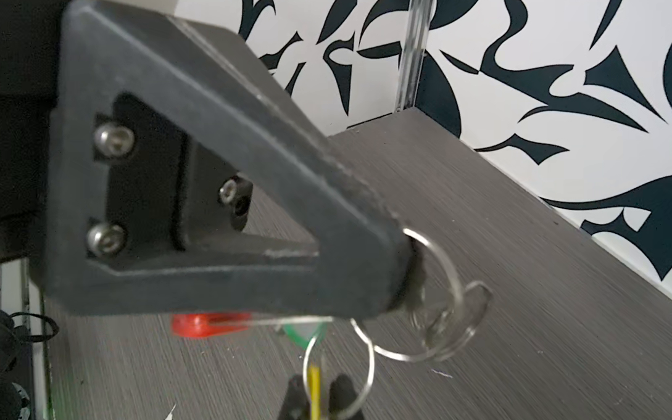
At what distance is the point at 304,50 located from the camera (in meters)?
0.728

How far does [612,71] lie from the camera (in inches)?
22.52

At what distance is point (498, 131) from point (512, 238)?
22.1 cm

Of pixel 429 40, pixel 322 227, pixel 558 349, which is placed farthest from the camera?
pixel 429 40

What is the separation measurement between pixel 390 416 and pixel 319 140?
42.8cm

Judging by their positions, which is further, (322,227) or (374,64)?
(374,64)

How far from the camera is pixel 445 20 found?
30.63 inches

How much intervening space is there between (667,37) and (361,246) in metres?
0.630

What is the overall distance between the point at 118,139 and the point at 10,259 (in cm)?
4.7

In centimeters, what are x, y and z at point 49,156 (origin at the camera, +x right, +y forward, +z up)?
(-6.3, 8.7, 1.1)

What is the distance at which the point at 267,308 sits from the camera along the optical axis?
83 mm

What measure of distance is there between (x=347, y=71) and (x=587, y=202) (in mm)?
470

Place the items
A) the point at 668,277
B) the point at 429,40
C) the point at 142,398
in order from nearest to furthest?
the point at 142,398, the point at 668,277, the point at 429,40

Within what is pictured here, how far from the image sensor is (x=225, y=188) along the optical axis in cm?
11.5

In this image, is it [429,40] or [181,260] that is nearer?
[181,260]

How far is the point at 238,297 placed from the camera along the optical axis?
0.085 meters

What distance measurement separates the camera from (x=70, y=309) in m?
0.096

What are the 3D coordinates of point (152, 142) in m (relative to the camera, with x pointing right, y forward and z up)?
(-0.042, 0.091, 0.015)

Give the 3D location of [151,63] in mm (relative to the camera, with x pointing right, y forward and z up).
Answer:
(-36, 75, 27)

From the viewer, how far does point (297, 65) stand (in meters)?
0.736

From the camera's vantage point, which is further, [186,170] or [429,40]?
[429,40]

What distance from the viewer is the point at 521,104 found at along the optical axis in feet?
2.324
